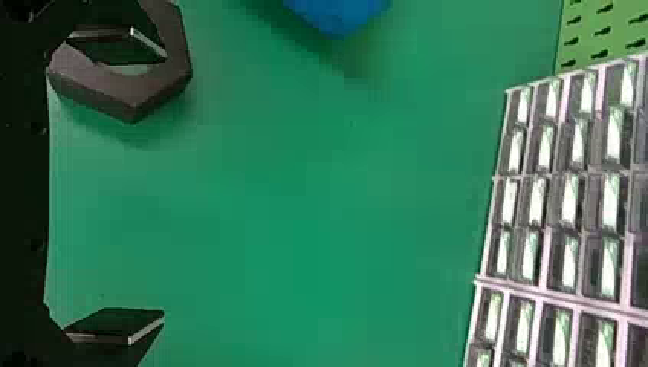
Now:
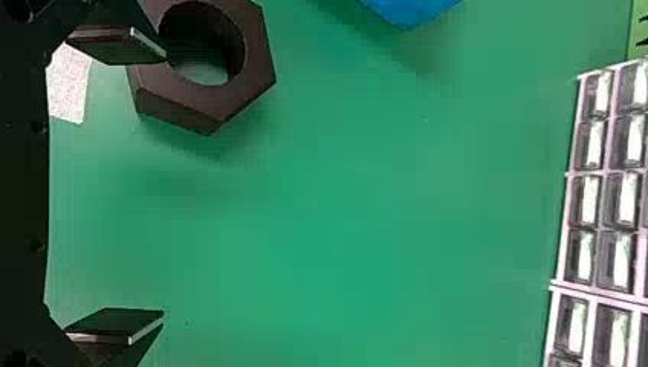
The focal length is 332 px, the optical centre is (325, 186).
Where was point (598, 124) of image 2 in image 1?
[518, 134]
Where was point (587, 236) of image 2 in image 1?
[505, 234]
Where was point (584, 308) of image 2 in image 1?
[500, 299]
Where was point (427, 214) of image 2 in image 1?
[351, 208]
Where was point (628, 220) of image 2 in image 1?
[537, 220]
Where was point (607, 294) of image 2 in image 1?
[518, 286]
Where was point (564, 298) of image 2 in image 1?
[485, 291]
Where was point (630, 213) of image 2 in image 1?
[539, 213]
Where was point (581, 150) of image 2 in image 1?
[505, 157]
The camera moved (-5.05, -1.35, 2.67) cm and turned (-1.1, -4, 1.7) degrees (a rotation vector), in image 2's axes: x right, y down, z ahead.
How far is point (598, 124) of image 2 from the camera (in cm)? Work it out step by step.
Same point in image 1: (518, 134)
Lens distortion: small
Corrected for the turn = (518, 134) rotated by (1.1, 4, -1.7) degrees = (549, 119)
Parallax in x = 549 − 598 = -49 px
Pixels from centre = 549 − 325 = 224 px
Depth = (focal length × move right − pixels from centre × move ahead) / parallax = (332 × (-5.05) − 224 × 2.67) / (-49) = (-1676.6 − 598.08) / (-49) = -2274.68 / (-49) = 46.4 cm
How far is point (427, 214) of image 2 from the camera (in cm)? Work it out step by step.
Same point in image 1: (351, 208)
Lens distortion: small
Corrected for the turn = (351, 208) rotated by (1.1, 4, -1.7) degrees = (375, 201)
Parallax in x = 375 − 427 = -52 px
Pixels from centre = 375 − 325 = 50 px
Depth = (focal length × move right − pixels from centre × move ahead) / parallax = (332 × (-5.05) − 50 × 2.67) / (-52) = (-1676.6 − 133.5) / (-52) = -1810.1 / (-52) = 34.8 cm
